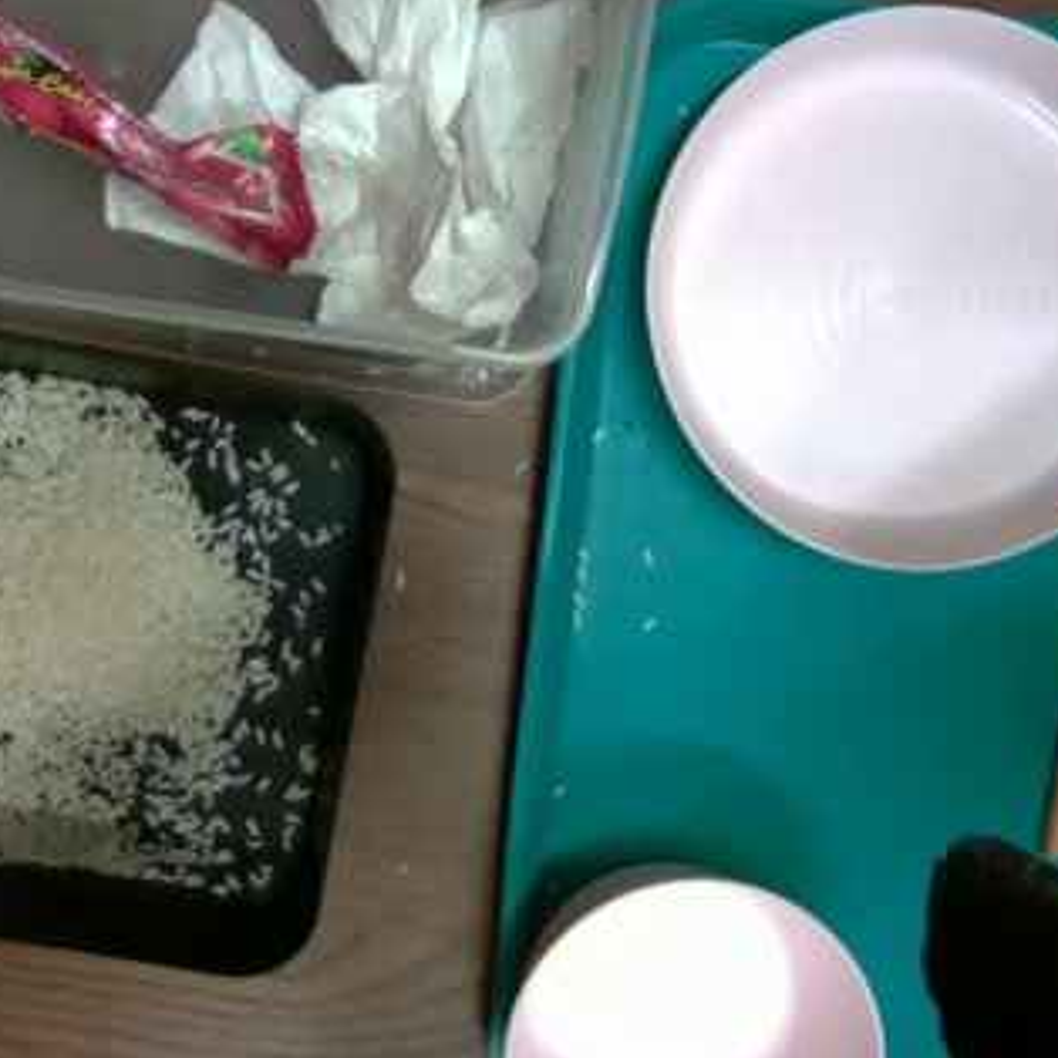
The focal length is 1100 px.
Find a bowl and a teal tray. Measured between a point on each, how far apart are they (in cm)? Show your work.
Bowl: pixel (695, 995), depth ≈ 37.5 cm
Teal tray: pixel (786, 739), depth ≈ 38.5 cm
Offset across the image ≈ 9.3 cm
Depth offset = 38.5 − 37.5 = 1.0 cm
Total distance = √(offset across the image² + depth offset²) = √(9.3² + 1.0²) = 9.4 cm
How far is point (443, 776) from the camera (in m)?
0.384
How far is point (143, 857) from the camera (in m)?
0.379
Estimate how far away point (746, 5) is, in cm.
36.9
